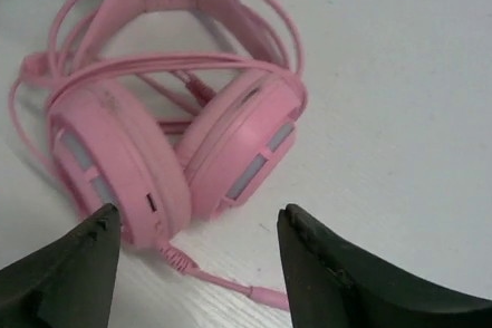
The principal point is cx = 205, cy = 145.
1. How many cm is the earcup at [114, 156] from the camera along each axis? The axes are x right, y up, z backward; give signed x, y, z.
(-4.5, -0.5, -21.9)
